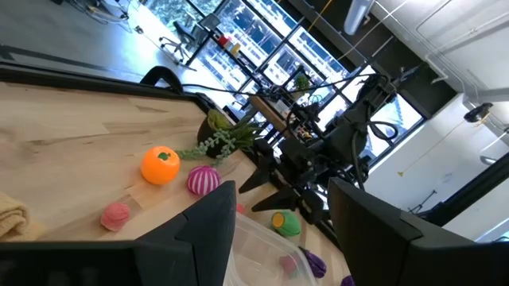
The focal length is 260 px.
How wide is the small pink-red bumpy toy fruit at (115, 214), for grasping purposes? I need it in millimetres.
25mm

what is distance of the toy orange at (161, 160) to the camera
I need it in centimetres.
35.1cm

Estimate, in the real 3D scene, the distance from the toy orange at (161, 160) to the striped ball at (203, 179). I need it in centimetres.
8.2cm

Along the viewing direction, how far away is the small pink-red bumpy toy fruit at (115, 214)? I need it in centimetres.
26.3cm

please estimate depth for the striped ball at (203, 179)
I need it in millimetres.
411mm

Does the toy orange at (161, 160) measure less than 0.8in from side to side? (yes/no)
No

